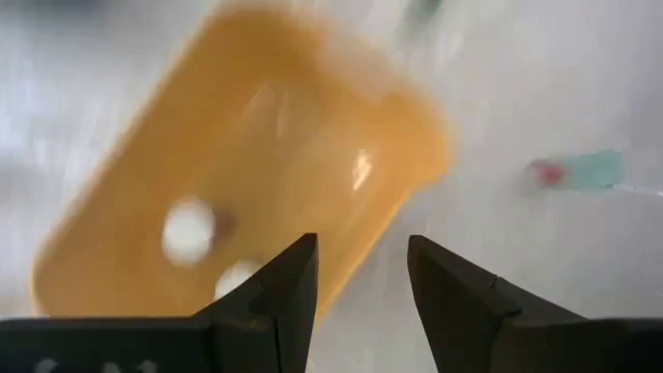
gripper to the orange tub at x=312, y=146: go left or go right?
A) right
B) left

B)

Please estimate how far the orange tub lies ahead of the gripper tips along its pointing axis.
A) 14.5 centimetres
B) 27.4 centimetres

A)

